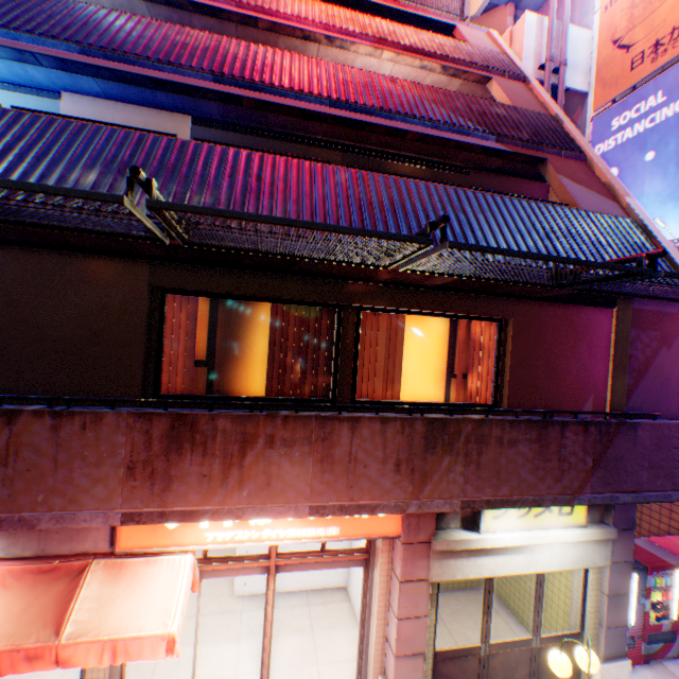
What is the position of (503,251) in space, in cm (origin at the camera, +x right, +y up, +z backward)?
(155, 83, -321)

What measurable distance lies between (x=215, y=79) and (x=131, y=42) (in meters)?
1.51

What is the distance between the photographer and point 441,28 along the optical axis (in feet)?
36.0

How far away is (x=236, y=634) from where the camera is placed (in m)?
7.09

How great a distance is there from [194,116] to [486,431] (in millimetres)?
7617

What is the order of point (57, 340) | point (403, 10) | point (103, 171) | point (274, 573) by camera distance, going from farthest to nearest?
point (403, 10)
point (274, 573)
point (57, 340)
point (103, 171)

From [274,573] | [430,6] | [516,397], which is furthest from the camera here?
[430,6]

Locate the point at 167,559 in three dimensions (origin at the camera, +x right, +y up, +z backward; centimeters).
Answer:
(-234, -299, -461)

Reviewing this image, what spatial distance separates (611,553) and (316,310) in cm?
684

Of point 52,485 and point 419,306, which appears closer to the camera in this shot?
point 52,485

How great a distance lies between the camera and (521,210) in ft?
18.2

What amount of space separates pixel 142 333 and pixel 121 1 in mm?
8382

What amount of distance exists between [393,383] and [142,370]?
3.95 meters

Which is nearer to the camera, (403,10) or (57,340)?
(57,340)

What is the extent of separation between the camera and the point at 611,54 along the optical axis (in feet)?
32.7

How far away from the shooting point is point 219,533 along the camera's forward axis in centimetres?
477

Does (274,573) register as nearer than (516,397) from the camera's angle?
Yes

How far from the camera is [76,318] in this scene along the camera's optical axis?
15.2ft

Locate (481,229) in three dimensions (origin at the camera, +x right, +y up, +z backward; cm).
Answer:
(207, 161, -497)

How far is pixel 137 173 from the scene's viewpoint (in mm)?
2506

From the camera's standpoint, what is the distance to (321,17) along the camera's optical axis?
8430 millimetres

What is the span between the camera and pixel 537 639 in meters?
6.03

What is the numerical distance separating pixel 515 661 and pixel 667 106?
41.8 feet
